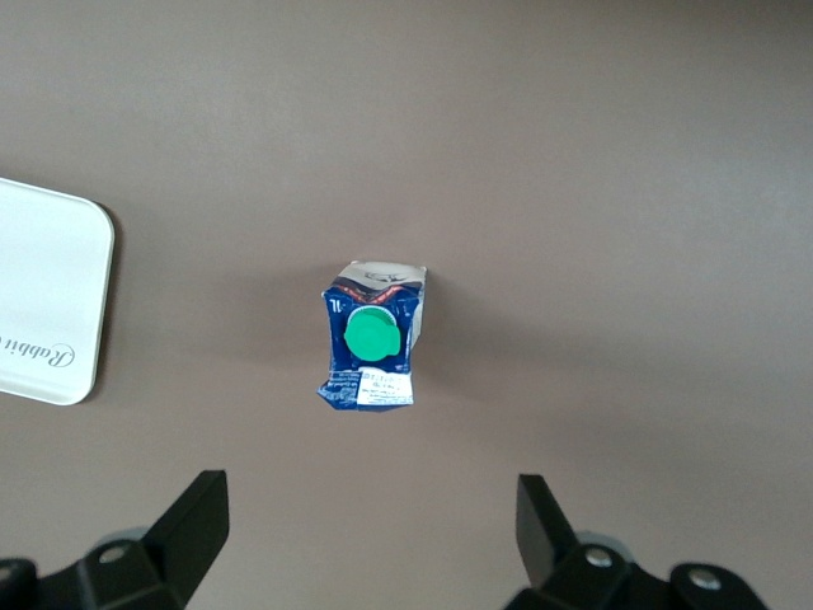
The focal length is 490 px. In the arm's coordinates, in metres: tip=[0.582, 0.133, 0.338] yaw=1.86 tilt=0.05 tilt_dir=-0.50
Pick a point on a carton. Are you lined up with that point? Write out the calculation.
Carton: at (372, 351)
Where the gripper would land: (397, 371)
Offset right in the picture ≈ -0.014 m
Offset up in the picture ≈ 0.013 m
Picture right, in the arm's axes = (cos(yaw), sin(yaw)) = (cos(1.86), sin(1.86)) = (-0.285, 0.958)
Picture up, in the arm's axes = (-sin(yaw), cos(yaw)) = (-0.958, -0.285)
Move = offset right × picture right + offset up × picture up = -0.014 × (-0.285, 0.958) + 0.013 × (-0.958, -0.285) = (-0.008, -0.017) m
Target = tip + move = (0.582, 0.133) + (-0.008, -0.017) = (0.574, 0.116) m
Distance to move = √((-0.008)² + (-0.017)²) = 0.019 m
Lined up (within 0.02 m)? 0.019 < 0.02, so yes
